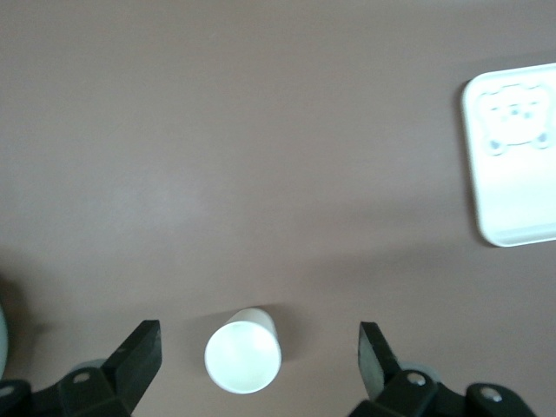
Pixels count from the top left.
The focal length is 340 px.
Straight-line distance, the cup seen at 243,357 to the surface at 60,112: thirty-eight centimetres.
The surface at 281,86 lies at a distance from the surface at 393,108 of about fifteen centimetres.
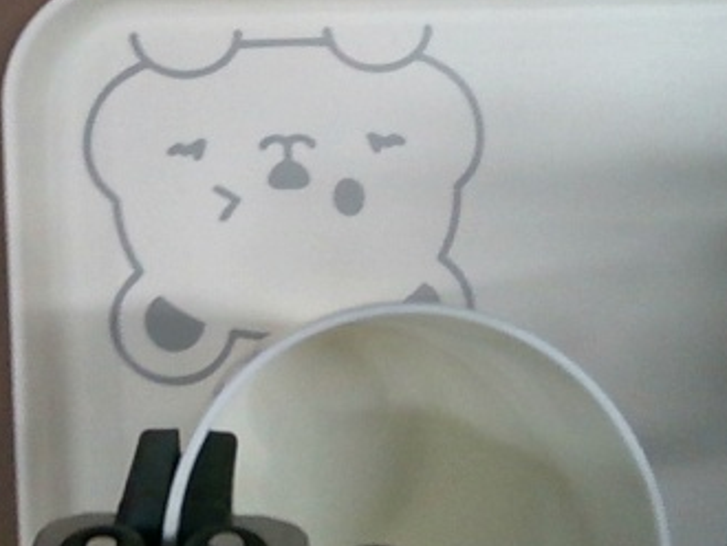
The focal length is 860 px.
Straight-line distance, the surface at 258,183 to the surface at 357,287: four centimetres.
The tray seen at 587,71 lies at a distance from the surface at 148,34 of about twelve centimetres.
